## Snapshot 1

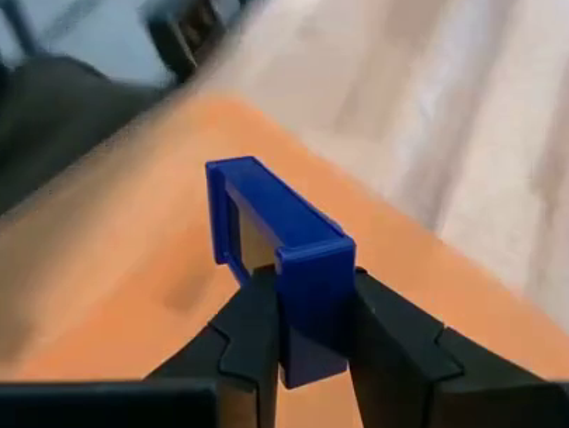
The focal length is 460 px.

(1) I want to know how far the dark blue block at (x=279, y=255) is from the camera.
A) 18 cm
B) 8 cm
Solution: B) 8 cm
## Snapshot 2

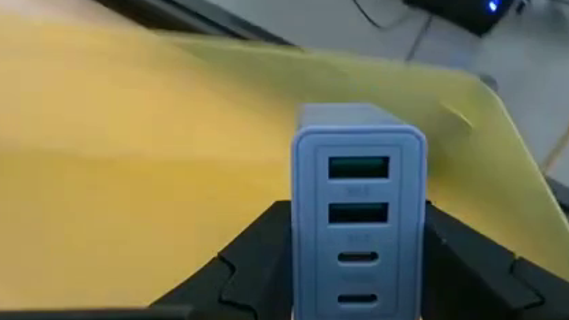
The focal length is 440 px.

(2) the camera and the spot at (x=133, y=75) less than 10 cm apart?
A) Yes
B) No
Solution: B) No
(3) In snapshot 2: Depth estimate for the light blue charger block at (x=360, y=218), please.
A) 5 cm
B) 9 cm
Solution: B) 9 cm
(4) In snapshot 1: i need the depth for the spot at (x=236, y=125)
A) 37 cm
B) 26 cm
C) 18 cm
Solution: B) 26 cm
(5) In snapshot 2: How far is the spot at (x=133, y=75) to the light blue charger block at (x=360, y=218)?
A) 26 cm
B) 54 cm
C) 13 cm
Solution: C) 13 cm
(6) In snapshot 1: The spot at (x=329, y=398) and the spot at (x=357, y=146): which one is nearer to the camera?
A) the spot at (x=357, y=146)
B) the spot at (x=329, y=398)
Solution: B) the spot at (x=329, y=398)
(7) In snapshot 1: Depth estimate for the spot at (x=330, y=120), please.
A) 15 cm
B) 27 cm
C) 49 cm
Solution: B) 27 cm
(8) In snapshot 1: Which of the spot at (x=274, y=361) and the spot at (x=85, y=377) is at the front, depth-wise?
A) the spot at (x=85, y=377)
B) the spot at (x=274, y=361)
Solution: B) the spot at (x=274, y=361)
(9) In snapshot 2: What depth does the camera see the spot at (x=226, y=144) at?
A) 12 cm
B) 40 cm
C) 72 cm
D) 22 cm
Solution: D) 22 cm
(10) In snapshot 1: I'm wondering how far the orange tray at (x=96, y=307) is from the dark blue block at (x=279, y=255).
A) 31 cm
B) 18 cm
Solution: B) 18 cm
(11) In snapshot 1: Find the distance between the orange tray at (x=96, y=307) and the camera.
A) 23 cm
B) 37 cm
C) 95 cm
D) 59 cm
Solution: A) 23 cm
